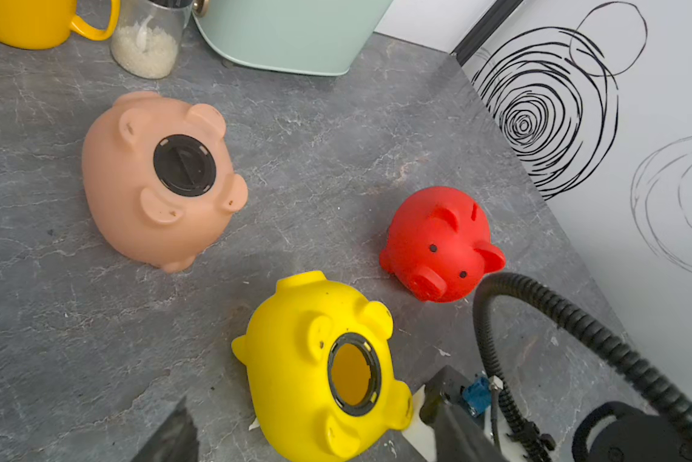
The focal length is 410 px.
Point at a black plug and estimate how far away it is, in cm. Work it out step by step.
Pixel: (185, 164)
Edges: (166, 186), (203, 145)
Size in pixels = √((203 − 166)² + (186 − 145)²) = 55 px
Physical size ≈ 4.0 cm
Depth = focal length × physical size ÷ size in pixels = 410 × 4.0 ÷ 55 = 29.8 cm
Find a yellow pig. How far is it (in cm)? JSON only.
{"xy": [322, 367], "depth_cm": 25.2}
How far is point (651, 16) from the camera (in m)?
0.66
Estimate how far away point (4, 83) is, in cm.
34.8
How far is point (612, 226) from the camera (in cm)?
70.4
